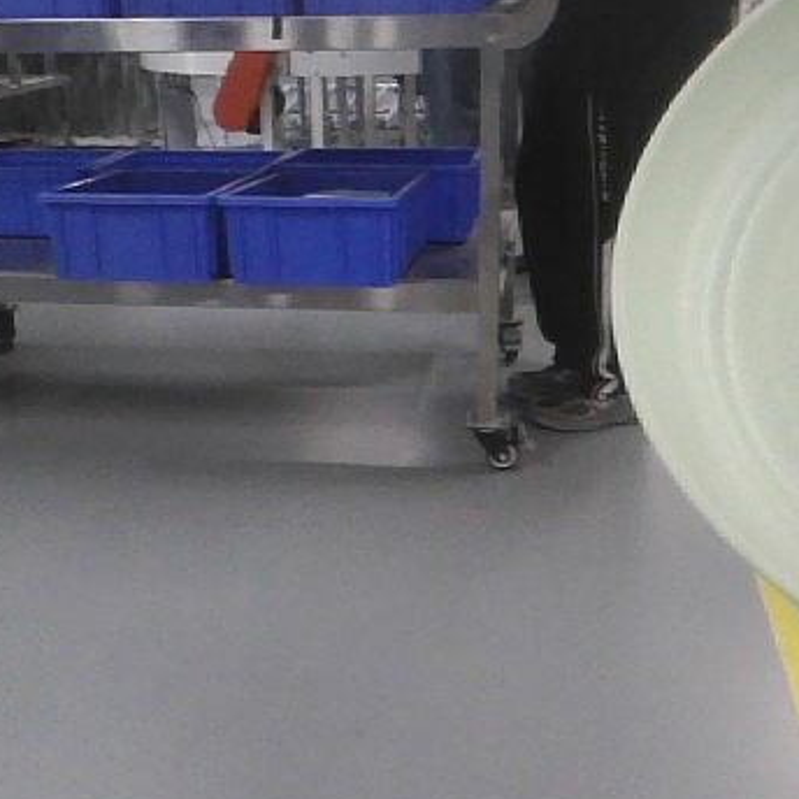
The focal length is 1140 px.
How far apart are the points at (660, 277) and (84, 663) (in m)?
1.61
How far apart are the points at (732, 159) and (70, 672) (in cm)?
161.8
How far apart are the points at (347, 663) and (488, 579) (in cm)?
32.5
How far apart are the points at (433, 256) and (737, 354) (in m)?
2.29
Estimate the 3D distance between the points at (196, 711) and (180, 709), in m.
0.02
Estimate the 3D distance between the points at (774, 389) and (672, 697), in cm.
144.7
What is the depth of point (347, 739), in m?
1.57
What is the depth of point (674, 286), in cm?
27.5
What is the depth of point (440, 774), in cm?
149.9
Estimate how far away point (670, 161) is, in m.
0.28
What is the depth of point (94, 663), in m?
1.77
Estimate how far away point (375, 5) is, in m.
2.14
